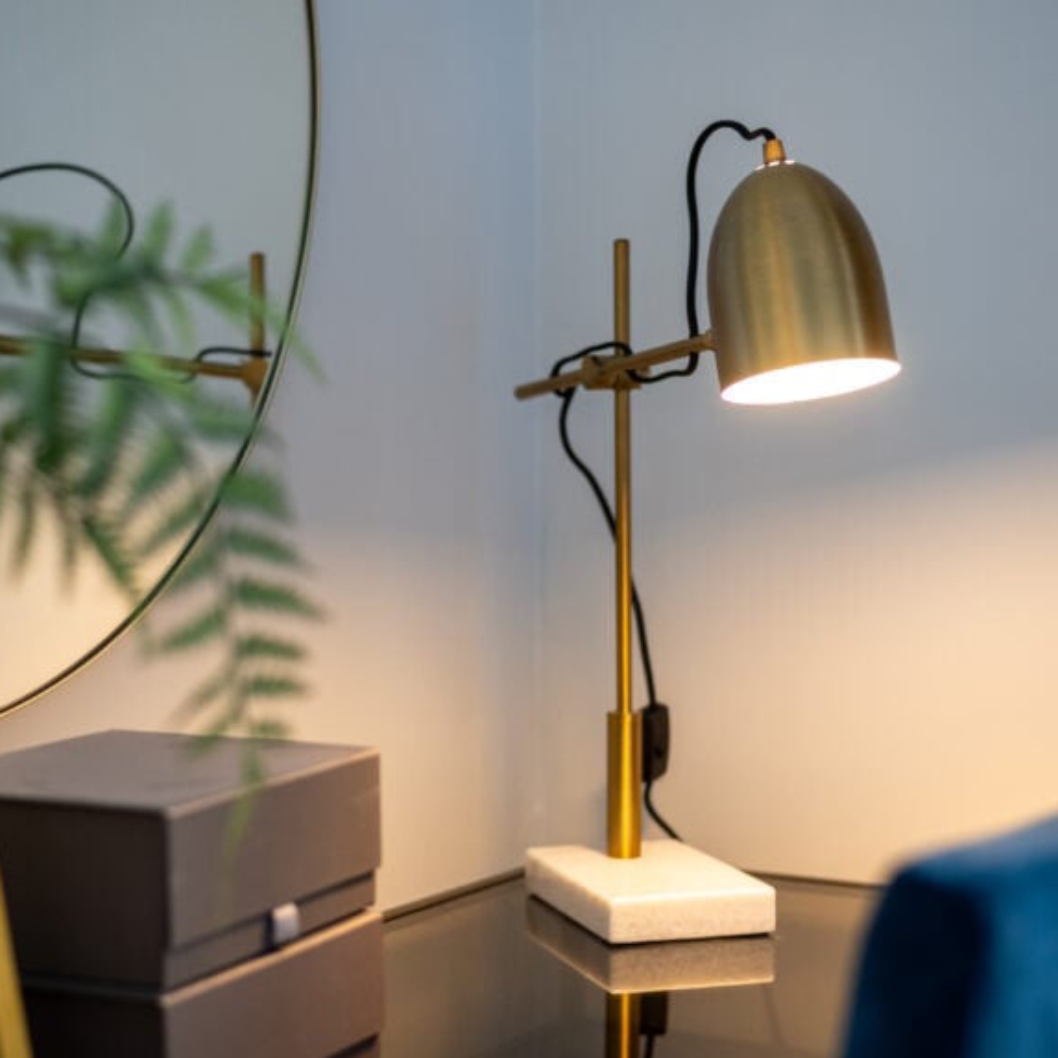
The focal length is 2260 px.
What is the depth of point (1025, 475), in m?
1.63
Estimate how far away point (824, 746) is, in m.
1.72
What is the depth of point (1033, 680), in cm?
163.1
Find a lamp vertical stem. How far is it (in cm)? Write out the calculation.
Position in the image: (625, 715)
Edge pixels: (619, 239), (625, 853)
Size in the image = √((625 - 619)² + (853 - 239)²) = 614 px
True size ≈ 41.8 cm
Distance from the camera = focal length × true size / size in the image = 2260 × 41.8 / 614 = 153.9 cm
